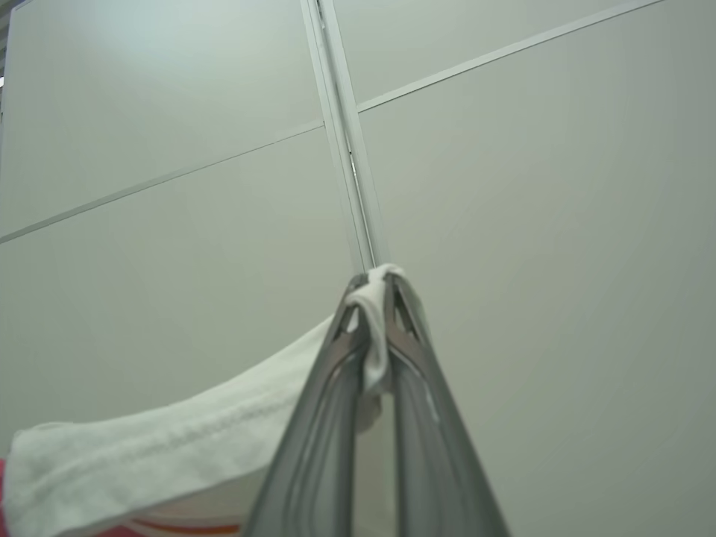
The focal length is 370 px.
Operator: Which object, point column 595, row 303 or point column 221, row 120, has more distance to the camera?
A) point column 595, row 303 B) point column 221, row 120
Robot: B)
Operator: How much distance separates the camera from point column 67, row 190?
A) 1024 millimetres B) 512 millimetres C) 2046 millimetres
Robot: A)
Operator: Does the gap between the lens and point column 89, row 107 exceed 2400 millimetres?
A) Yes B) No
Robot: B)
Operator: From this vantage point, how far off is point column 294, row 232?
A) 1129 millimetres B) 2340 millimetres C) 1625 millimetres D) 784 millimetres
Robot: D)
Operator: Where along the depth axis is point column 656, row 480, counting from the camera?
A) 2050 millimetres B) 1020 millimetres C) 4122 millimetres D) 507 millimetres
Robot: D)
